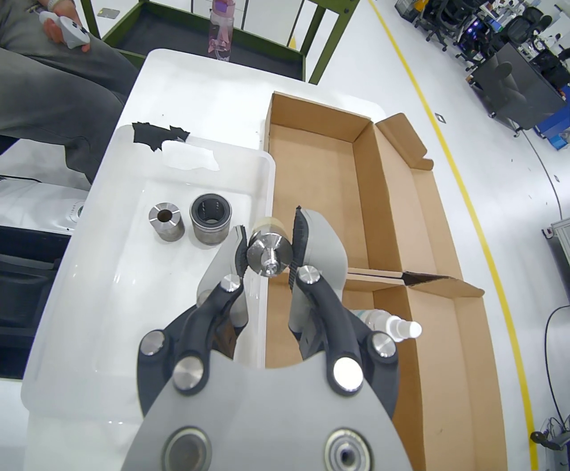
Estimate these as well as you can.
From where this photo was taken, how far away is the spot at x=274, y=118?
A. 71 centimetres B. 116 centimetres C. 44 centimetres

C

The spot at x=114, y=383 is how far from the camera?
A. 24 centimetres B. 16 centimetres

A

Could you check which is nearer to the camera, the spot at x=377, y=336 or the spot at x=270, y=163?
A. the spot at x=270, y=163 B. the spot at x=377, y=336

B

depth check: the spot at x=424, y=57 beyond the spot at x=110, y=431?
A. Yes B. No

A

